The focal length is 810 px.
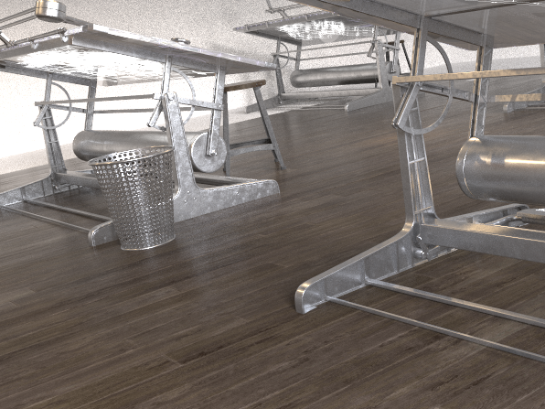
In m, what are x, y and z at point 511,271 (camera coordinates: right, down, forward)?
(0.68, 0.19, 2.28)

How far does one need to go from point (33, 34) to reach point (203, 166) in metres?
5.14

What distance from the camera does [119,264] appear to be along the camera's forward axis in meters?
3.10

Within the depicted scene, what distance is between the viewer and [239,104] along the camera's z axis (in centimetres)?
969

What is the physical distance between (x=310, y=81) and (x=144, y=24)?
196cm

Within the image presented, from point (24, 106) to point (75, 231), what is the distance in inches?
190

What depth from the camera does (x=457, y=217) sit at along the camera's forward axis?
2540mm

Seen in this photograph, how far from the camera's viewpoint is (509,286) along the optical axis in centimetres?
216

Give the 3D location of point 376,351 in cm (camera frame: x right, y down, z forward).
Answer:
(24, 34, 188)

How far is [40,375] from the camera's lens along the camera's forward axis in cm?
210

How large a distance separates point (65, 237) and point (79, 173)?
1.17 metres

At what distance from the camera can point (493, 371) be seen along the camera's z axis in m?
1.68

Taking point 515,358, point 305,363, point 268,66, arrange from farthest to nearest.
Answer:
point 268,66 → point 305,363 → point 515,358

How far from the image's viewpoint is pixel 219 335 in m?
2.17

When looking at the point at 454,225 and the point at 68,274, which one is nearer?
the point at 454,225

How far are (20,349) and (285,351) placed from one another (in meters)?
0.83

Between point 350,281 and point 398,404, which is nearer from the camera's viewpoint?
point 398,404

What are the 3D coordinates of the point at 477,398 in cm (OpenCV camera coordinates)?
(40, 38, 158)

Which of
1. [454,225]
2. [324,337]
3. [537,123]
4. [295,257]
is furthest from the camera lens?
[537,123]

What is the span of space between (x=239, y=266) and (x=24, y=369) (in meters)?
0.86

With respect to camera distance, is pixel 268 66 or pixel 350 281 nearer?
pixel 350 281

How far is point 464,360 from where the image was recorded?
175cm

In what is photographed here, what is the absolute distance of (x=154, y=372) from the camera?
199cm
